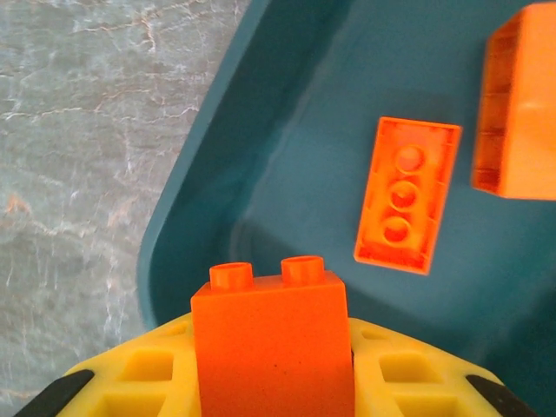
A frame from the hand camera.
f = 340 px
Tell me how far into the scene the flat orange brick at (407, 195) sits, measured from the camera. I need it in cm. 14.6 cm
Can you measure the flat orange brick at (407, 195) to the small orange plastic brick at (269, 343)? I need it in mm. 106 mm
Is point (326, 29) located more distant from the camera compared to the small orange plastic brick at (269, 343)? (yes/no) yes
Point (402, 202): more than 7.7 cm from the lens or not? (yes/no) yes
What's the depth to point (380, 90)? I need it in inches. 6.0 in
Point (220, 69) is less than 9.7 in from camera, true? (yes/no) yes
